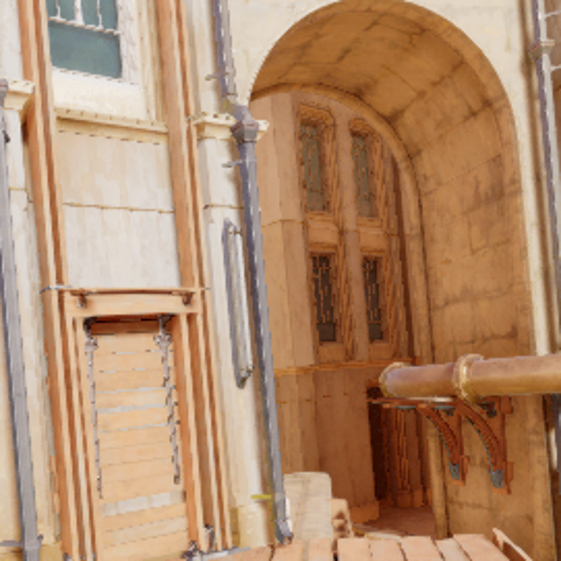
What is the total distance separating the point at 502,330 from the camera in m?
10.9

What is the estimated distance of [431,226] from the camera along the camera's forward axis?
1255cm

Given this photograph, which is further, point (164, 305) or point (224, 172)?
point (224, 172)

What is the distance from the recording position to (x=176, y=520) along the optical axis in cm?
656

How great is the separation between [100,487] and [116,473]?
0.23 m

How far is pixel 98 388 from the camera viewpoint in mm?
6262

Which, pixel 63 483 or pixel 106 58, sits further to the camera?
pixel 106 58

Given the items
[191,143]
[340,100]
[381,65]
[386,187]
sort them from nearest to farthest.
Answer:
[191,143] → [381,65] → [340,100] → [386,187]

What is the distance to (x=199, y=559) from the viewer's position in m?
6.37

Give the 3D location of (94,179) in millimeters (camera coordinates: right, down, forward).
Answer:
(-1927, -1016, 6753)

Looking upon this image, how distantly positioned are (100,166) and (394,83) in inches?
260

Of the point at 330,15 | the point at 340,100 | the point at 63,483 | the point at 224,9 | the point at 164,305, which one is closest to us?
the point at 63,483

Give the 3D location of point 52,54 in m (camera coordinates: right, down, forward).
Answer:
(-2.46, -2.37, 7.16)

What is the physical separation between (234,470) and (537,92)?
7.21 meters

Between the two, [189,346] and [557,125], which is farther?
[557,125]

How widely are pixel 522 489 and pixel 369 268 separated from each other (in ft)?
39.6

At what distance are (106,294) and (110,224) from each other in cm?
79

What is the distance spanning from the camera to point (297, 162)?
19208 millimetres

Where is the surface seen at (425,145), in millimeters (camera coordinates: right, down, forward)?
(2281, -2153, 12509)

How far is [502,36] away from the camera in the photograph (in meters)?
10.8

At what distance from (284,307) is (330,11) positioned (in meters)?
9.24

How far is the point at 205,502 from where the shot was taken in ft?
22.0

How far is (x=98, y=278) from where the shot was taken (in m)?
6.57
